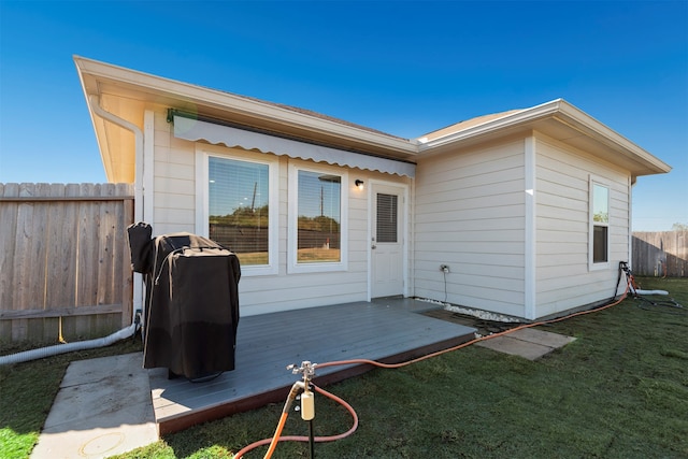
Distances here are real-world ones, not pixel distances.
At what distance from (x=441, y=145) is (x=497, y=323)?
2.80 m

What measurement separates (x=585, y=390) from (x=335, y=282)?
320 centimetres

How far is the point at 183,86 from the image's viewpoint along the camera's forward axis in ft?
10.4

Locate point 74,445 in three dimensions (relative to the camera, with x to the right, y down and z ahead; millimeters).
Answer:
(-1510, 1212, 1685)

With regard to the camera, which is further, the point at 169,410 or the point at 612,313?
the point at 612,313

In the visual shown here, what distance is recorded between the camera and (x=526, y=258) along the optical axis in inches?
165

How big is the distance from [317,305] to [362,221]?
157 cm

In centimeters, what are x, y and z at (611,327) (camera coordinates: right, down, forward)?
(359, 131, 403)

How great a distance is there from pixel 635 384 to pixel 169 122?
509 centimetres

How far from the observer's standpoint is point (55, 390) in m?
2.28

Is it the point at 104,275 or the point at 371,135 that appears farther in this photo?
the point at 371,135

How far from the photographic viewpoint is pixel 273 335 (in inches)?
125

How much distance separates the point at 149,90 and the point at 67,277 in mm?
2193

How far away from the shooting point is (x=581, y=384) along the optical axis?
2.39 meters

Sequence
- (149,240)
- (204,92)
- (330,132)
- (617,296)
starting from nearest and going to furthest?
(149,240) < (204,92) < (330,132) < (617,296)

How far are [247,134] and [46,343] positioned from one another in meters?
3.09

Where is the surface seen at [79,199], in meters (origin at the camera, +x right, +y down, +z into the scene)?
(-2.92, -0.33, 3.31)

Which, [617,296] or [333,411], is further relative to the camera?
[617,296]

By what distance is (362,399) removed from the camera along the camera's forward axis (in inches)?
84.9

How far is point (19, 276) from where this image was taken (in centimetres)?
311

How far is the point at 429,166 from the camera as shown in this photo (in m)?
5.52

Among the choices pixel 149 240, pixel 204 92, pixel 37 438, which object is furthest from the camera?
pixel 204 92

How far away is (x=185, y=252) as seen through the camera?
1.96m
